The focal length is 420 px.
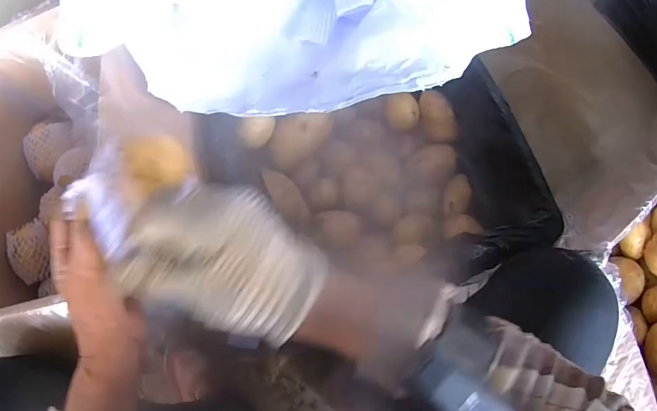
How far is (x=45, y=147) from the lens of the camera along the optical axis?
0.62m

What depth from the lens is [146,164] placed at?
28.5 centimetres

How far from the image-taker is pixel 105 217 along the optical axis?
0.760ft

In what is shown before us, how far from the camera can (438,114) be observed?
60.5 cm

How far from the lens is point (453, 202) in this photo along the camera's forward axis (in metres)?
0.62

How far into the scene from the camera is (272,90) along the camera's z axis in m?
0.51

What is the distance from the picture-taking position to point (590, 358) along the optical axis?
0.28m

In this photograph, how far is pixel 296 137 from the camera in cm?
58.9

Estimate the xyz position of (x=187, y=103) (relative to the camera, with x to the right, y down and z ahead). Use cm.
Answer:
(-15.7, -12.1, 45.6)

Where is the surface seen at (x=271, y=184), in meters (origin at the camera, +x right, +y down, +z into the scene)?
(-0.075, -0.028, 0.555)

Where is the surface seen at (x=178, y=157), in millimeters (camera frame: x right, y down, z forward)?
(-115, -39, 310)

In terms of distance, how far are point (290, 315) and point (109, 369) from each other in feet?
0.48

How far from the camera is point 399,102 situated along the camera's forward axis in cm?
60.3
